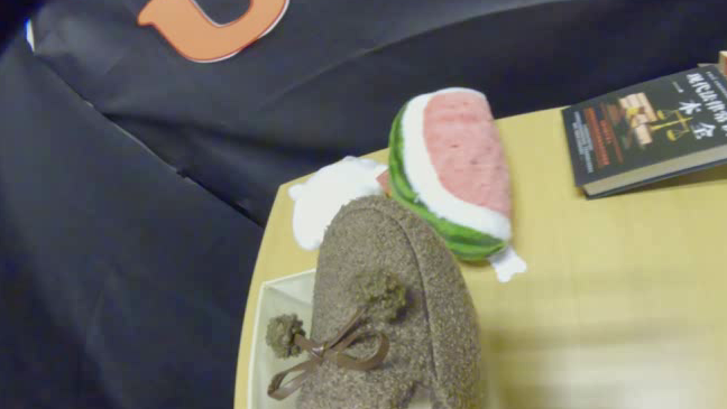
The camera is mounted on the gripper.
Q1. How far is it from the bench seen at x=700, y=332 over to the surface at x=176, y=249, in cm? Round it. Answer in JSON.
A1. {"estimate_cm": 111}

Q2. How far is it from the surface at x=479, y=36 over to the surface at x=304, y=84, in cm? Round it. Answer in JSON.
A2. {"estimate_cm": 36}

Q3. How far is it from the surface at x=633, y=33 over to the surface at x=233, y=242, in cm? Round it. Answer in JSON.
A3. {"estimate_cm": 115}

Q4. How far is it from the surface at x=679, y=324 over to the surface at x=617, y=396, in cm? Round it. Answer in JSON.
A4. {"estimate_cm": 11}

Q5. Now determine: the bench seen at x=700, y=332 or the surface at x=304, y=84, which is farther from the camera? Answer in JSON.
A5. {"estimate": "surface at x=304, y=84"}

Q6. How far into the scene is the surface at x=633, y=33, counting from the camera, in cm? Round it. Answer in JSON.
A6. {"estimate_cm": 45}

